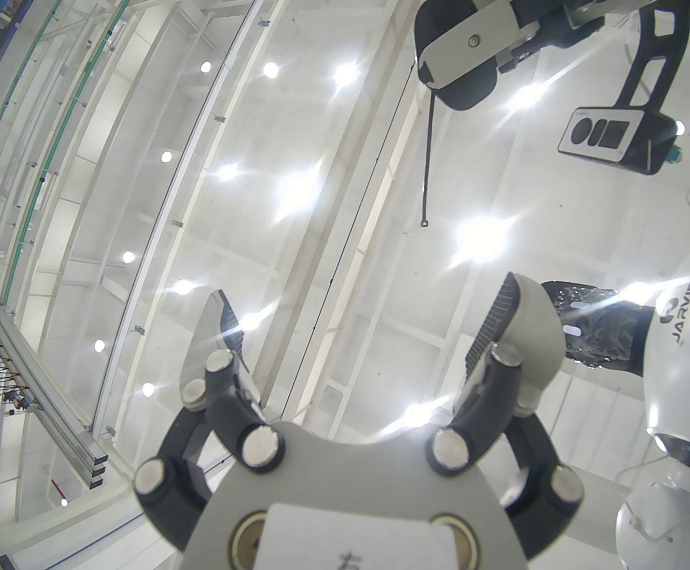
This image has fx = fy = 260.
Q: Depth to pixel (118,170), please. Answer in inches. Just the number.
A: 150
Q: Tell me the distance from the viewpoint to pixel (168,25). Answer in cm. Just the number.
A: 361
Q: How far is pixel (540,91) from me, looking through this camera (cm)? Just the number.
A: 315
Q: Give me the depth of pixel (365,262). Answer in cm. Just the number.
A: 368
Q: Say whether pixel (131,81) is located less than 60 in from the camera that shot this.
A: no
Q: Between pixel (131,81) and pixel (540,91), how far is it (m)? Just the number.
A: 5.97
